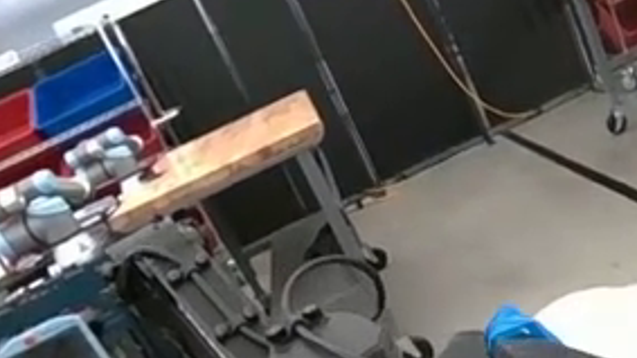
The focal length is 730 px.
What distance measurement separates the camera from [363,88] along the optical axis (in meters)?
4.815

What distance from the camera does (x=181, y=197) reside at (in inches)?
102.04

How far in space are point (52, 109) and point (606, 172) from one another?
286.5 centimetres

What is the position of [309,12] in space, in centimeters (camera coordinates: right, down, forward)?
(-3.6, -104.3, 472.4)

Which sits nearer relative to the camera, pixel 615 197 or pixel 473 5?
pixel 615 197

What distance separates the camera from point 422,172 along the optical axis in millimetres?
5019

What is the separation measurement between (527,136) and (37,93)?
2894 mm

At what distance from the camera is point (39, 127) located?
382.9cm

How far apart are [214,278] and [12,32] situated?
500.5 cm

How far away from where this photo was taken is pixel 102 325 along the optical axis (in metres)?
2.489

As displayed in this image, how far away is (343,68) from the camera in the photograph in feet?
15.711

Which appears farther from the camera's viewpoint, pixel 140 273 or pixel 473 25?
pixel 473 25

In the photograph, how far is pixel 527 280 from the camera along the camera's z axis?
9.682ft

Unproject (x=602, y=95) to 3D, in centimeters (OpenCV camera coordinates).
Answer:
(190.7, -56.2, 472.8)

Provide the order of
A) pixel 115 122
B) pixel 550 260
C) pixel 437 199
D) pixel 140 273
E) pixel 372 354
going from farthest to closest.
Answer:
pixel 437 199, pixel 115 122, pixel 550 260, pixel 140 273, pixel 372 354

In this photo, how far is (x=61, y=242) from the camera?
257.3 centimetres

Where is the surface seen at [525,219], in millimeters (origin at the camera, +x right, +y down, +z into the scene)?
(1031, 200, 3508)

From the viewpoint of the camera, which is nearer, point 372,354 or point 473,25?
point 372,354

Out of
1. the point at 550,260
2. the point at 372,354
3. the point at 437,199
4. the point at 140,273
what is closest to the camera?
the point at 372,354

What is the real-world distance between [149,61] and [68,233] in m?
2.348

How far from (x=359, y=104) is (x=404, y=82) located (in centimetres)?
33.1

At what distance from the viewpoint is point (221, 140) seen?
3.162m

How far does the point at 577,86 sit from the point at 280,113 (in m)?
2.660
